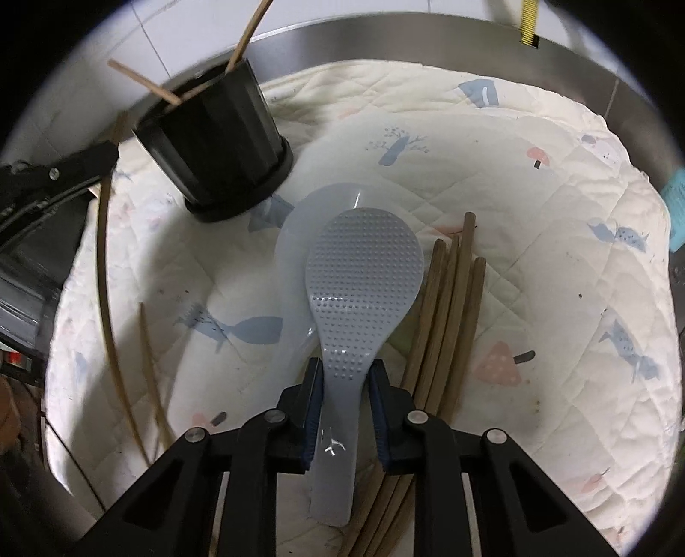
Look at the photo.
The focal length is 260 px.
Input: For point (445, 109) and point (476, 250), whose distance to the camera is larger?
Output: point (445, 109)
Input: Work out how much farther the pot at pixel (223, 145) lies from the camera than point (516, 330) does. Measure in millimetres.
Output: 22mm
Input: How far from the camera would you say the grey dimpled rice paddle at pixel (364, 274) is (millimetres)?
Output: 133mm
Input: Is point (181, 108) farther from the camera than point (120, 243)?
Output: nope
Input: What depth would a depth sensor at the camera report for point (167, 232) (millimetres)?
Output: 210mm
Input: Compute the depth of point (387, 430) in camera coordinates. Measure in millimetres.
Output: 74mm
